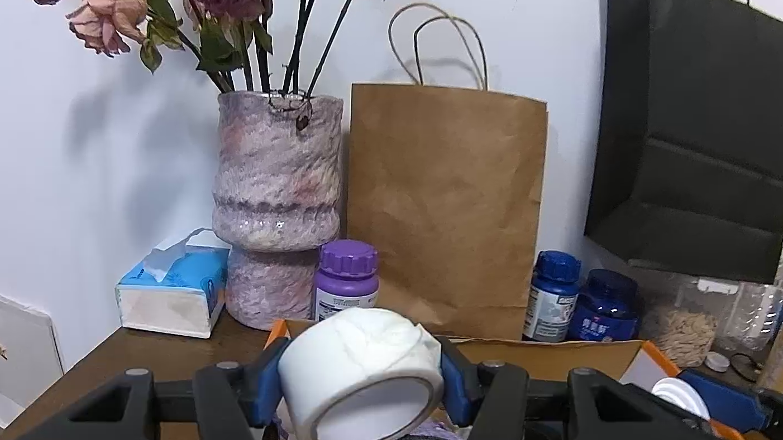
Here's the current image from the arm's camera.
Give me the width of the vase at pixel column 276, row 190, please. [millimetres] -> 120 millimetres
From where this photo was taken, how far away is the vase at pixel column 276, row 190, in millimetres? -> Close to 364 millimetres.
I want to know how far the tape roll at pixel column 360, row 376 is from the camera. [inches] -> 4.2 inches or so.
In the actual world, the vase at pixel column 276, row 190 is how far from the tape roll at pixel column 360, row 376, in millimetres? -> My estimate is 282 millimetres.
